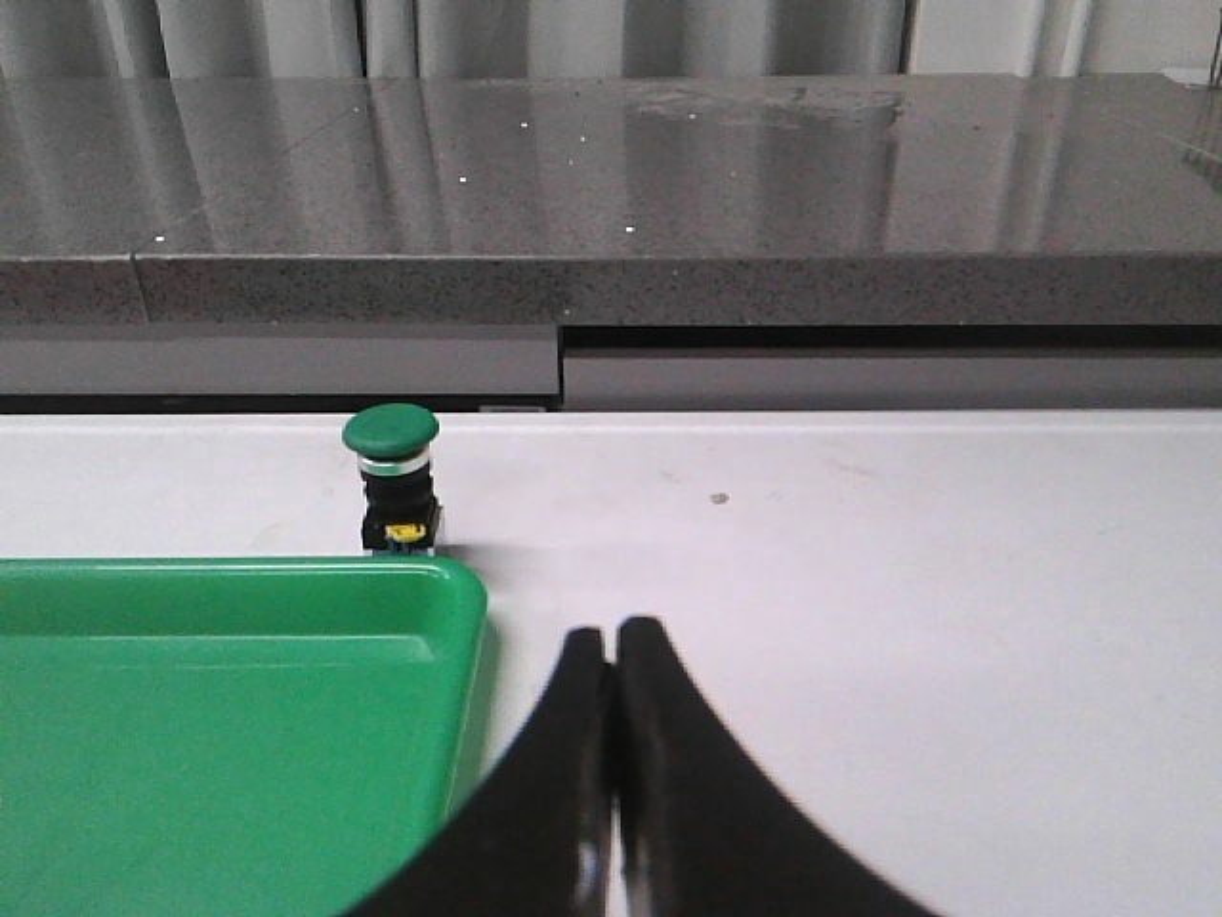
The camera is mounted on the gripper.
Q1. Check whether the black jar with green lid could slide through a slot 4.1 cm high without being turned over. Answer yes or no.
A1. no

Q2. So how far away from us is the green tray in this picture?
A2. 34.1 cm

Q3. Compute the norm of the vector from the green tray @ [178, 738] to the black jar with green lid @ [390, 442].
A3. 13.0 cm

